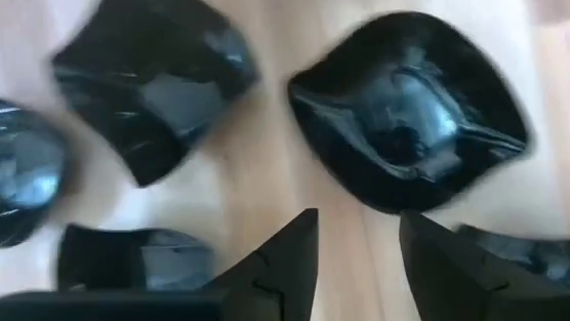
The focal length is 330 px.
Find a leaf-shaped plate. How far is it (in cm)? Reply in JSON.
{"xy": [411, 123], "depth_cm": 14.8}
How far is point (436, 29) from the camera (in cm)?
14.3
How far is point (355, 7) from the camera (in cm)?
17.4
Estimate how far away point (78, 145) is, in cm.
20.4
